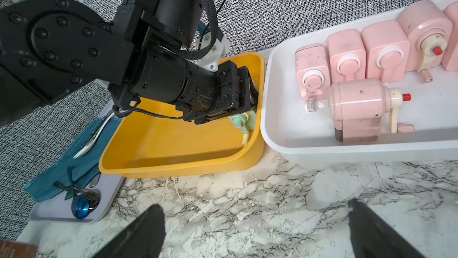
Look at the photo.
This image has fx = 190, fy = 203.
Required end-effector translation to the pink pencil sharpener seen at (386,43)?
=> 0.196 m to the right / 0.040 m up / 0.238 m forward.
